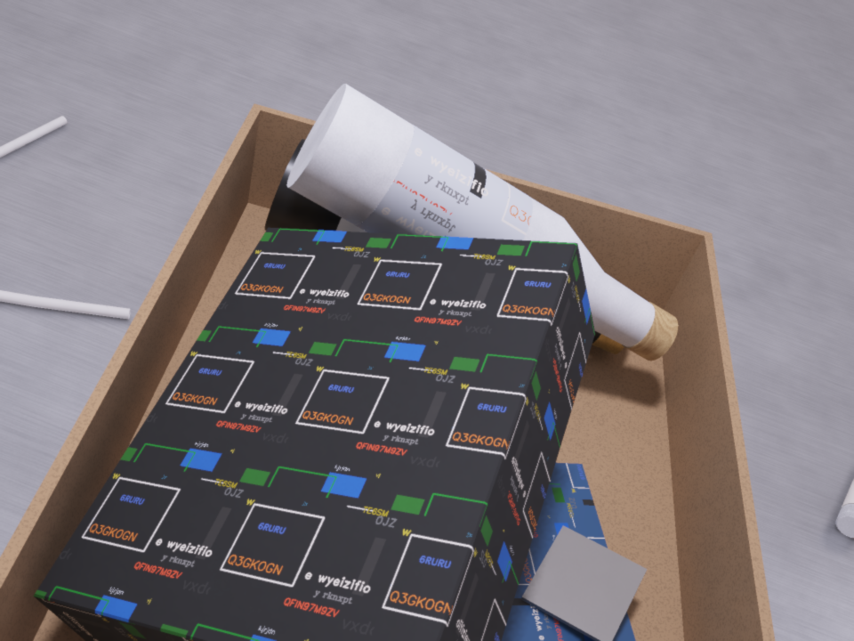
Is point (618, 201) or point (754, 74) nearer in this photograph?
point (618, 201)

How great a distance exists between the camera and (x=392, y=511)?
1.089 feet

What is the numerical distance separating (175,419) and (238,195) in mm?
228

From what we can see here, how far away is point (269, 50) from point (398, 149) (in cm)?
36.9

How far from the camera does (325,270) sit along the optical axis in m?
0.43

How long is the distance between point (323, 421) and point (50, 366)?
0.20 meters

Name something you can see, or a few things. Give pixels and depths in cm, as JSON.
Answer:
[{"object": "tile", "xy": [584, 585], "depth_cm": 44.9}]

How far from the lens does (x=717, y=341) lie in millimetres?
525

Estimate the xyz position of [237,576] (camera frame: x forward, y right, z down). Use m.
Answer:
(0.330, -0.067, 0.090)

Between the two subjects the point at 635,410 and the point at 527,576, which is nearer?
the point at 527,576

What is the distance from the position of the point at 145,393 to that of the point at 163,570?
0.15 metres

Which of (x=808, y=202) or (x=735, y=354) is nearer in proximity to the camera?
(x=735, y=354)

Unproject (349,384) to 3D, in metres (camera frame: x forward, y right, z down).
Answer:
(0.379, -0.031, 0.026)

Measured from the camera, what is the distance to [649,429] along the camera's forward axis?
0.56 meters

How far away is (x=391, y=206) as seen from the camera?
0.47 metres

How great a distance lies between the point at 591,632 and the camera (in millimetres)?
433

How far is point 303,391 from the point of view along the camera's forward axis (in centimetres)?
38.3

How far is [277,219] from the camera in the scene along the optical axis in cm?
55.0
